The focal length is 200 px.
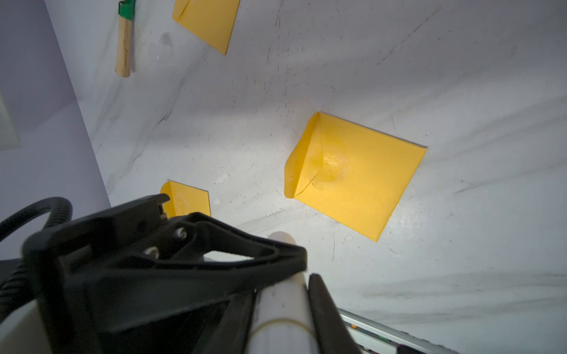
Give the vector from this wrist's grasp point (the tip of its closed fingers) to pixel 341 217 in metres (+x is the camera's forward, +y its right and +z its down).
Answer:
(0.151, 0.076, 0.000)

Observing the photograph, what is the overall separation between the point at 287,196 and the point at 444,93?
194 millimetres

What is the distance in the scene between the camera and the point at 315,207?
260 millimetres

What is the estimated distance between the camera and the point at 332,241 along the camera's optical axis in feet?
0.858

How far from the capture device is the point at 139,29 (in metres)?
0.339

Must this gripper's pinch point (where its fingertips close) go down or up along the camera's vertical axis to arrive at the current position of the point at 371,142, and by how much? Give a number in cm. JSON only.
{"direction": "up", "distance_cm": 8.0}

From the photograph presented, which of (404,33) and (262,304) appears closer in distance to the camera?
(262,304)

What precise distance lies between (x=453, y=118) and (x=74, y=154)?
0.849m

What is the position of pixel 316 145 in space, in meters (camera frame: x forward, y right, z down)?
(0.237, 0.043, -0.031)

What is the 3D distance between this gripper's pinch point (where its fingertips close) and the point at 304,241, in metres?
0.195

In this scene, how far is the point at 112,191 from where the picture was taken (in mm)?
578

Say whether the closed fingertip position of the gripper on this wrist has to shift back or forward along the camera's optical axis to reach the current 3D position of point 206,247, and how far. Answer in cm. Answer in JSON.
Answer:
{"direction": "forward", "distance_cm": 3.0}

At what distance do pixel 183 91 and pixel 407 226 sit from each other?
0.362 meters

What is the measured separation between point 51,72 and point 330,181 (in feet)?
2.446

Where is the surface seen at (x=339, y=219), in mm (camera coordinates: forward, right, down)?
(248, 75, 53)

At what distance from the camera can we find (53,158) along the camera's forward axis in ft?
1.786

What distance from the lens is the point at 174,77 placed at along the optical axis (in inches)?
12.82

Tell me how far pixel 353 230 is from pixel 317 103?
14.8 centimetres

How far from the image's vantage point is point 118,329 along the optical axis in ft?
0.240

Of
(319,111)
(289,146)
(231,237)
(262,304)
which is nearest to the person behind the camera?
(262,304)

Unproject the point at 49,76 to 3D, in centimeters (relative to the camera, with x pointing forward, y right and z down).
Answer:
(50.8, -59.3, -23.0)

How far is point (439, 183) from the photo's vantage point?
0.618 ft

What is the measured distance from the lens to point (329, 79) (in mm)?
212

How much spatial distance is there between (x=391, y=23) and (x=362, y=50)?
2.8 cm

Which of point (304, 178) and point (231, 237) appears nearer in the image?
point (231, 237)

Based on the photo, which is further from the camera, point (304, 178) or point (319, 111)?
point (304, 178)

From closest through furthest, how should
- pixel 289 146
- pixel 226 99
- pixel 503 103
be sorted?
pixel 503 103 < pixel 289 146 < pixel 226 99
